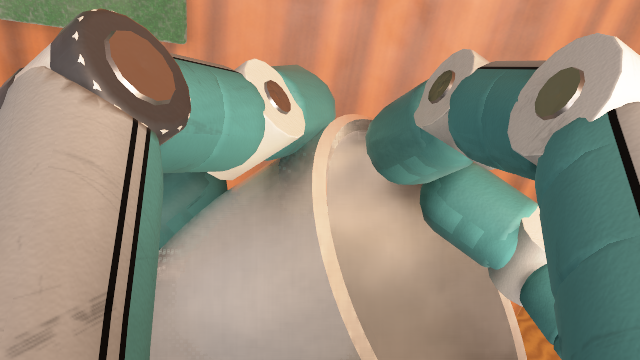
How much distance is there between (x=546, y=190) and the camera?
67 mm

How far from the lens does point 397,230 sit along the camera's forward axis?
0.542 feet

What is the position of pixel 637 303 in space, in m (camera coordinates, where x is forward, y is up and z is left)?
(0.050, -0.010, -0.026)

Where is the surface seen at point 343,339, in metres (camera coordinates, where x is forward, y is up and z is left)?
(0.093, -0.025, -0.004)

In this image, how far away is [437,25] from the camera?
0.514 m

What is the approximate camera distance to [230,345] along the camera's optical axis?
105mm

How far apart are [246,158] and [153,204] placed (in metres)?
0.036

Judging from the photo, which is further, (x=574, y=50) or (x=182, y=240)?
(x=182, y=240)

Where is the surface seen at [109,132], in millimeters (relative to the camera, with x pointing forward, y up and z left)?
(63, 5, 22)

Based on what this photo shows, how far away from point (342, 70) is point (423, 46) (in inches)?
2.95

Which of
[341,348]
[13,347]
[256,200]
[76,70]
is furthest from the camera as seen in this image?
[256,200]

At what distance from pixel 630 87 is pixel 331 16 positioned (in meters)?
0.467

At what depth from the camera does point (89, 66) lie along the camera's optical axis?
66mm

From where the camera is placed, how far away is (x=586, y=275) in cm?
5.5

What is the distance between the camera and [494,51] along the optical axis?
20.71 inches

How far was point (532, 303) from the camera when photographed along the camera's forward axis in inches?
4.80

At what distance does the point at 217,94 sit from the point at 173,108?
0.013 m

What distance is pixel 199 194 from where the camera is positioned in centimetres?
13.4

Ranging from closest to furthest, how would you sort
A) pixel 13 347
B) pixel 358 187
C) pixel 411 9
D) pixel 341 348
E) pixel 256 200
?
1. pixel 13 347
2. pixel 341 348
3. pixel 256 200
4. pixel 358 187
5. pixel 411 9

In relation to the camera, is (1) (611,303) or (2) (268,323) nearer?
(1) (611,303)

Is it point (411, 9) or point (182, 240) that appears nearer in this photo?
point (182, 240)
